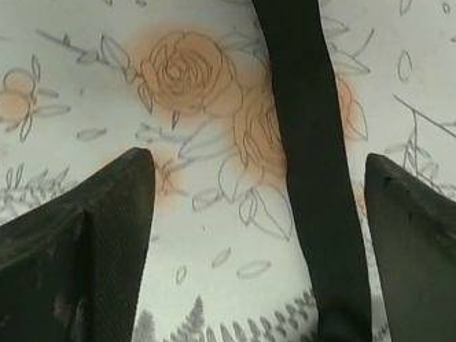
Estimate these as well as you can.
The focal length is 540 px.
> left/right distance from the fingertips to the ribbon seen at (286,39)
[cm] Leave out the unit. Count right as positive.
1
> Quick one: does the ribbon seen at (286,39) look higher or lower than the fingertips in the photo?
higher
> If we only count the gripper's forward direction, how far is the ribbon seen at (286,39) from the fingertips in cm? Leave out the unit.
4
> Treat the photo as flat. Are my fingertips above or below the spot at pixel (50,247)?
above
